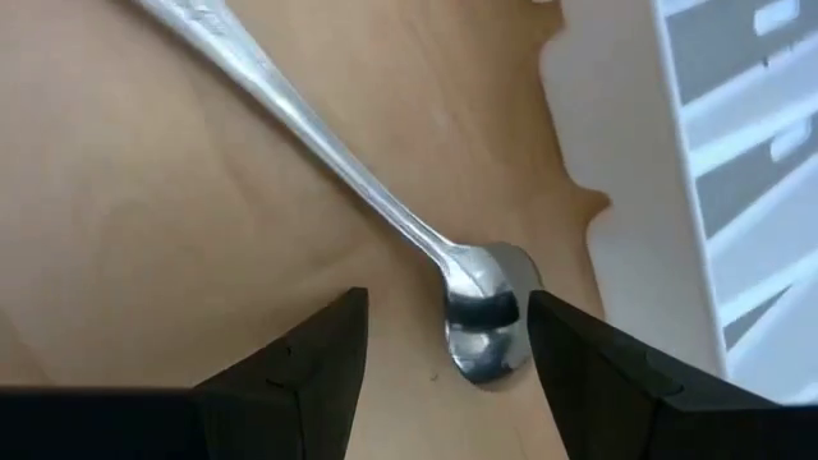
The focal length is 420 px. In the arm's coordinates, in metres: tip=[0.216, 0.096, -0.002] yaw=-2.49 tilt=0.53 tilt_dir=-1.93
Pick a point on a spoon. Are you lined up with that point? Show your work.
Spoon: at (479, 313)
Going straight down, the gripper lands at: (437, 296)
Gap right in the picture ≈ 0.012 m
Gap up in the picture ≈ -0.005 m
Picture right, in the arm's axes = (cos(yaw), sin(yaw)) = (cos(-2.49), sin(-2.49)) = (-0.795, -0.606)
Picture up, in the arm's axes = (-sin(yaw), cos(yaw)) = (0.606, -0.795)
Move = gap right × picture right + gap up × picture up = 0.012 × (-0.795, -0.606) + (-0.005) × (0.606, -0.795) = (-0.013, -0.003) m
New position = tip + move = (0.216, 0.096) + (-0.013, -0.003) = (0.203, 0.093) m
Length of the move = √((-0.013)² + (-0.003)²) = 0.013 m
Lined up (within 0.02 m)? 0.013 < 0.02, so yes
